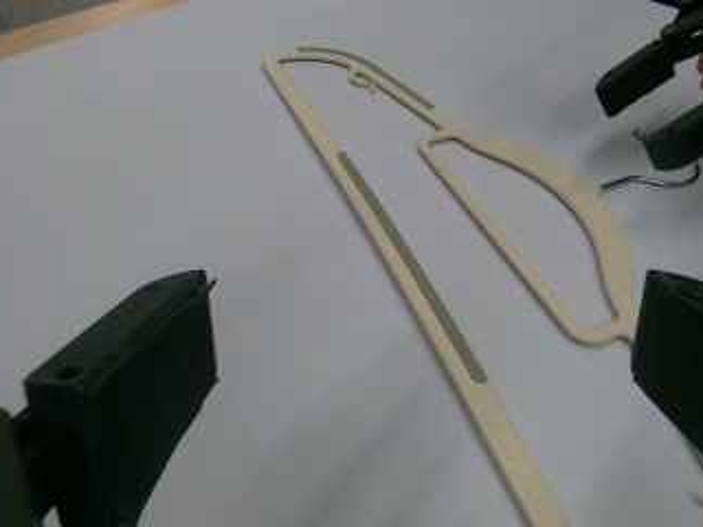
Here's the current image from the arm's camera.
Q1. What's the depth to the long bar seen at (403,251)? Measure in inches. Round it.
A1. It's 9 inches away.

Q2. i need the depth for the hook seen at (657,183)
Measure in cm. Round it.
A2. Somewhere near 26 centimeters.

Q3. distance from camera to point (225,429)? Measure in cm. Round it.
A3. 17 centimeters from the camera.

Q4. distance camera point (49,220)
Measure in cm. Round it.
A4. Approximately 24 centimeters.

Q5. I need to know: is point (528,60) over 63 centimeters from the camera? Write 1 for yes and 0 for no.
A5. 0

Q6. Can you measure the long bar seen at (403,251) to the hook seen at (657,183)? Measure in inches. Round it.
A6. It comes to 6 inches.

